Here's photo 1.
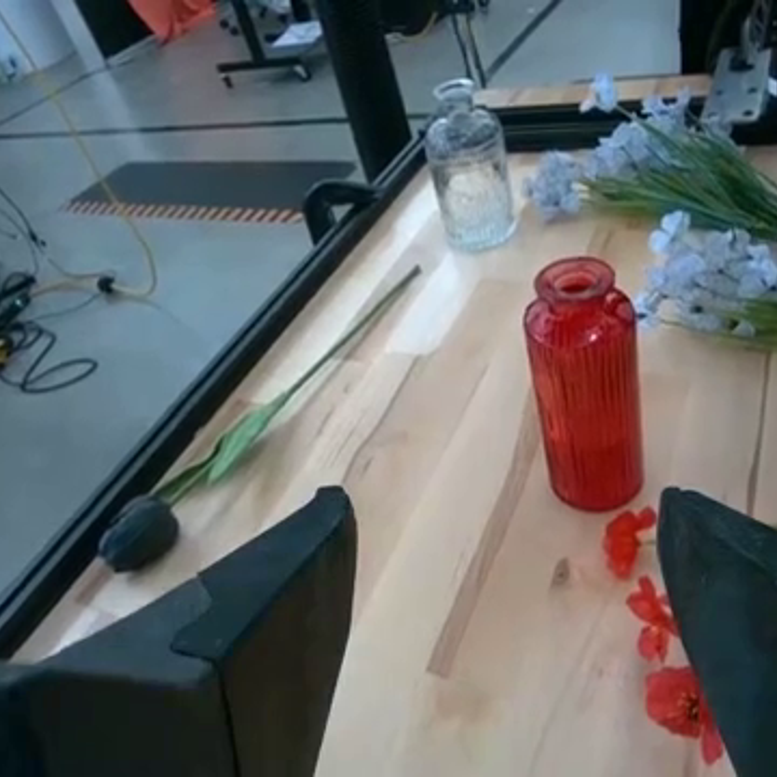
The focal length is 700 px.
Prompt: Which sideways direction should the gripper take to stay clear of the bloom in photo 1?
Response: left

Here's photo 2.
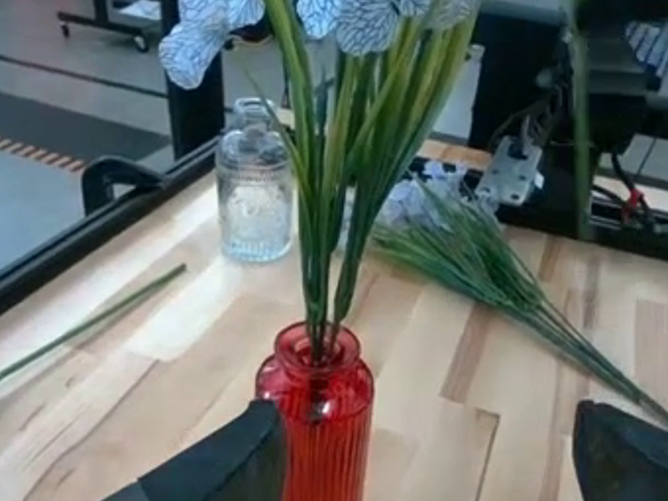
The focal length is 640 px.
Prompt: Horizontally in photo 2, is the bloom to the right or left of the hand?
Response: left

